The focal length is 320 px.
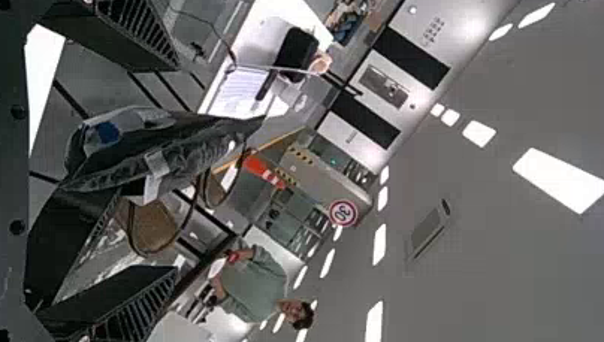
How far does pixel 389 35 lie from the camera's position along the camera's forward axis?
9.037 meters

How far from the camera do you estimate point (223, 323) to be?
8.554 m

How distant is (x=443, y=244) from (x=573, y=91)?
205.1cm

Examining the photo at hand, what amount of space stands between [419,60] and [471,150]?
17.021ft

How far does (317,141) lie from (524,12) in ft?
18.886

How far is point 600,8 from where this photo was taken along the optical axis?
4005mm

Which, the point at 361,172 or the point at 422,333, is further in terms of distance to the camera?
the point at 361,172

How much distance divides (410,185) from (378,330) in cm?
325.8

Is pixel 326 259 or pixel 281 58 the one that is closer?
pixel 281 58

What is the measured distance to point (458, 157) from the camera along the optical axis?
4.985m

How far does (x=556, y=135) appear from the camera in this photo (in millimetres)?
3048

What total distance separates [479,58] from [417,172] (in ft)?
12.813

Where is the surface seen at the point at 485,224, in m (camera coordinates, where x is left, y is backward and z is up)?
(-1.770, -3.118, -0.521)

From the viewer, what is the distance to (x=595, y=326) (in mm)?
1630

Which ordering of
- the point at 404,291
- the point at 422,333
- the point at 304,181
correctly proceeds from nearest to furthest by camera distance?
1. the point at 422,333
2. the point at 404,291
3. the point at 304,181

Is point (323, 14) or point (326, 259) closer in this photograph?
point (323, 14)

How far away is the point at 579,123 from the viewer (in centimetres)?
285.6

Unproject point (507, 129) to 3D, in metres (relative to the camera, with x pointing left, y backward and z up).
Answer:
(-2.607, -4.079, 0.533)

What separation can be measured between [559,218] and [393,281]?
223.3cm

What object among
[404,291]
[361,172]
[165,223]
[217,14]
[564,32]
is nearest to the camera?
[165,223]

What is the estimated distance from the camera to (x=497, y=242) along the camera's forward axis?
276.8cm

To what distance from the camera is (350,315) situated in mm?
4702

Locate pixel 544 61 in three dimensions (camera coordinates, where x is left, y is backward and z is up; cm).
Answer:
(-333.7, -440.2, 150.3)
